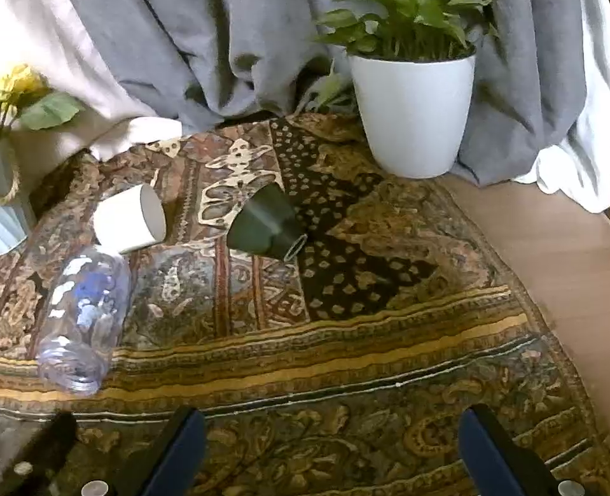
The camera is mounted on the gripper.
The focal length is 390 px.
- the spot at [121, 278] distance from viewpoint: 12.7 inches
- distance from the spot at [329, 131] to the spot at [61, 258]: 15.9 inches
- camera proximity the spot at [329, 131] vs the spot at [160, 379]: the spot at [160, 379]
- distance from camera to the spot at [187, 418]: 3.8 inches
